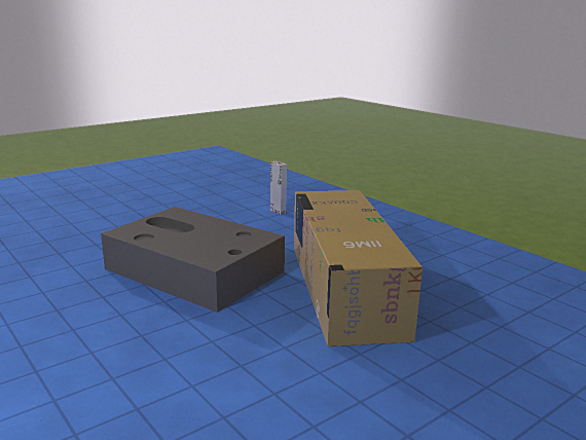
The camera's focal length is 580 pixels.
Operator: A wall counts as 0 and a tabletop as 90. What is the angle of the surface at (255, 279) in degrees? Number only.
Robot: 0
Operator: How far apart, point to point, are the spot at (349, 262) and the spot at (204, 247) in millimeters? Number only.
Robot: 174
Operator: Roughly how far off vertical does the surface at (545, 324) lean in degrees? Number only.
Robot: 90
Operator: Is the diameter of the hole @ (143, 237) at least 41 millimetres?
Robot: no
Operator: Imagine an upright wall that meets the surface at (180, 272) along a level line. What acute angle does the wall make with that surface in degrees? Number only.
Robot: 0
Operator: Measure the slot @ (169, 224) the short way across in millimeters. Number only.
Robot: 28
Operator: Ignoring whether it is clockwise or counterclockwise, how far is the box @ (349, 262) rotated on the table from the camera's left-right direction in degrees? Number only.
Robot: 82
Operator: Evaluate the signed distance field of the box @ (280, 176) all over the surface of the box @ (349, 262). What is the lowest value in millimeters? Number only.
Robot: 127
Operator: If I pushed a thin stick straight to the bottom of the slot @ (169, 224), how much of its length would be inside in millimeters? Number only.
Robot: 10
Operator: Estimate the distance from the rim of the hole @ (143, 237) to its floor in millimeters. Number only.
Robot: 3
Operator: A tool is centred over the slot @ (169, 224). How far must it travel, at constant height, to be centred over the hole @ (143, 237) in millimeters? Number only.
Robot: 46
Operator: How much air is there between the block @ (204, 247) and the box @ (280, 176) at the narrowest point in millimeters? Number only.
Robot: 153
